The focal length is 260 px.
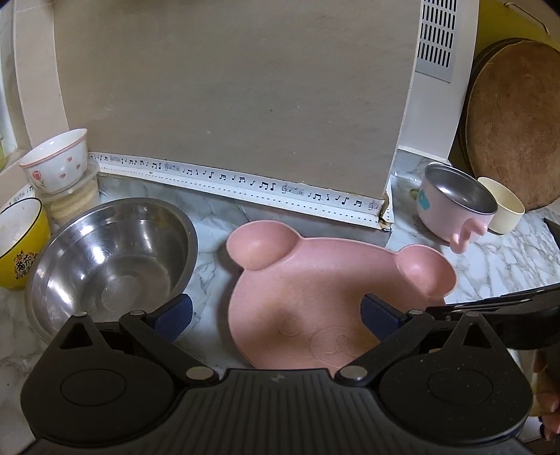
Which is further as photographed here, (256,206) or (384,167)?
(256,206)

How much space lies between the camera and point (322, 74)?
0.609 ft

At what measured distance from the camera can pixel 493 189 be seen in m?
0.37

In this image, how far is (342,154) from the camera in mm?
229

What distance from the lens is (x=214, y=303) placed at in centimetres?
23.6

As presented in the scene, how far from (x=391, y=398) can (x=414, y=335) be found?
1.40 inches

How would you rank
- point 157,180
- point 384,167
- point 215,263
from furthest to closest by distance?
1. point 157,180
2. point 215,263
3. point 384,167

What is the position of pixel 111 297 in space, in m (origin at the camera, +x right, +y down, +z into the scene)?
(-0.171, 0.067, 0.228)

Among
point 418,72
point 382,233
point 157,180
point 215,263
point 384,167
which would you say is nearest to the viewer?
point 384,167

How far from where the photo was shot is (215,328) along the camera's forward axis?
21.7 centimetres

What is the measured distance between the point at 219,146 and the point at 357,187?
0.483ft

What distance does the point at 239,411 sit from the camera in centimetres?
4.6

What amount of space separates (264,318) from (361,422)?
181 mm

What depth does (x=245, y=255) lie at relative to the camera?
0.25 meters

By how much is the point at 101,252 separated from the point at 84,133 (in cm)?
16.8

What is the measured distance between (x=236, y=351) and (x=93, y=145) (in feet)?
1.19

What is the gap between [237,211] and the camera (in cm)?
29.0

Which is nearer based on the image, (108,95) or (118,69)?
(118,69)

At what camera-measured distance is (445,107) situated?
344 mm

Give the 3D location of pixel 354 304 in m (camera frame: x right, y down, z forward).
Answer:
(0.072, 0.066, 0.229)

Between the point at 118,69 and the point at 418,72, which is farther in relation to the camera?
the point at 418,72

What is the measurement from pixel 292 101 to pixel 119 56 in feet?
0.72

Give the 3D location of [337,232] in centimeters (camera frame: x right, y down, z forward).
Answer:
(6.3, 0.0, 26.6)
